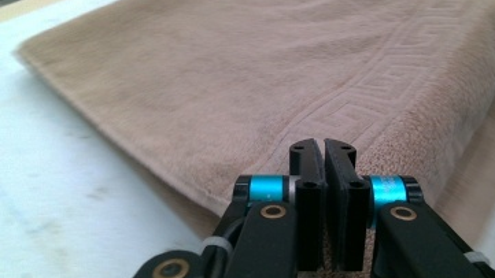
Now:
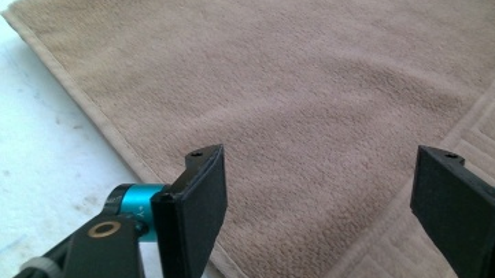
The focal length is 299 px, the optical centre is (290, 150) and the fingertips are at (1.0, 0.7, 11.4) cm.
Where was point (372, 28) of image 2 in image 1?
[312, 23]
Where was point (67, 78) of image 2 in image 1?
[71, 95]
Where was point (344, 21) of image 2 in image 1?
[290, 25]
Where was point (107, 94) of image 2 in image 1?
[103, 104]
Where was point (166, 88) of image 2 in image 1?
[149, 96]
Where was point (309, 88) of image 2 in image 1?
[258, 75]
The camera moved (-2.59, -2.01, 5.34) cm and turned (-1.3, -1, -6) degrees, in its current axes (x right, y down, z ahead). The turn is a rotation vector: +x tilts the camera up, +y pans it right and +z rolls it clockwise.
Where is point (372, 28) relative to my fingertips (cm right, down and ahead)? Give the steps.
Same point in image 1: (312, 23)
Lens distortion: small
Without the rotation = (312, 23) rotated by (1.3, 1, 6) degrees = (331, 18)
Shift in x = 331 − 372 = -41 px
Pixels from centre = 331 − 290 = 41 px
Depth = (focal length × move right − pixels from centre × move ahead) / shift = (299 × (-2.59) − 41 × 5.34) / (-41) = (-774.41 − 218.94) / (-41) = -993.35 / (-41) = 24.2 cm
Right of the camera = (x − centre x) × depth / focal length = (372 − 290) × 24.2 / 299 = 6.6 cm
Down from the camera = (y − centre y) × depth / focal length = (28 − 150) × 24.2 / 299 = -9.9 cm
Offset = (right, down, depth) − fingertips = (6.6, -9.9, 24.2) − (1.0, 0.7, 11.4) = (5.6, -10.6, 12.8) cm
Is that point where the fingertips would close? no
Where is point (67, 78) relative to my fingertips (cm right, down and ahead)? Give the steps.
Same point in image 1: (71, 95)
Lens distortion: small, but there's too little parallax to triangulate reliably
Depth ≈ 19.9 cm
Right of the camera ≈ -15.0 cm
Down from the camera ≈ -4.9 cm
Offset = (right, down, depth) − fingertips = (-15.0, -4.9, 19.9) − (1.0, 0.7, 11.4) = (-16.0, -5.6, 8.5) cm
Is that point where the fingertips would close? no
